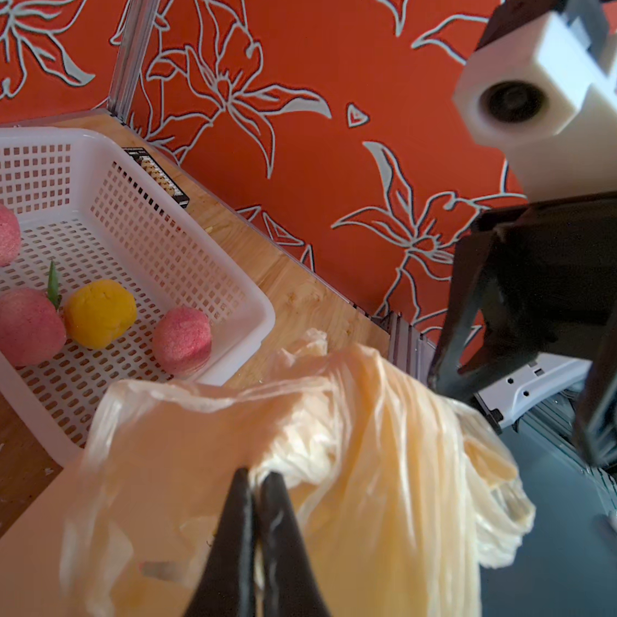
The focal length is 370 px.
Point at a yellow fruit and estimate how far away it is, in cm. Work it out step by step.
Pixel: (100, 307)
Edges: (79, 289), (118, 336)
Size in the image = √((118 - 79)² + (336 - 289)²) = 61 px
Physical size ≈ 5.9 cm
Depth = focal length × physical size / size in the image = 370 × 5.9 / 61 = 35.8 cm
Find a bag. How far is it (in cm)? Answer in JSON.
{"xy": [395, 464], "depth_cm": 10.4}
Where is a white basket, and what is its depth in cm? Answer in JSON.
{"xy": [100, 218], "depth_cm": 51.0}
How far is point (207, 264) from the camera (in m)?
0.456
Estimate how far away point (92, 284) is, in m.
0.380
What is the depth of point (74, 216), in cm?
50.9
